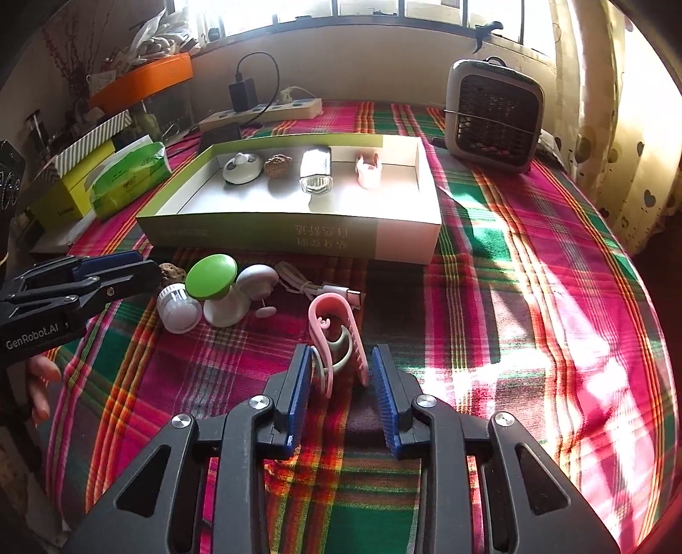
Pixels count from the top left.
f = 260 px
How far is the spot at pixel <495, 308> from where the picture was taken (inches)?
Roughly 5.6 inches.
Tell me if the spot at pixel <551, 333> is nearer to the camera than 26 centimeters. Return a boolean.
true
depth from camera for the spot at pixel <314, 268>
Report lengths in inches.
Looks like 6.7 inches.
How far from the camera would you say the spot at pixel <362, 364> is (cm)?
12.2 centimeters, roughly.
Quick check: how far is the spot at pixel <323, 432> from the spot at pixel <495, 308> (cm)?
I get 12.4 centimeters.
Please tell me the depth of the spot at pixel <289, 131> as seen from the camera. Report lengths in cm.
That's 34.1 centimeters.
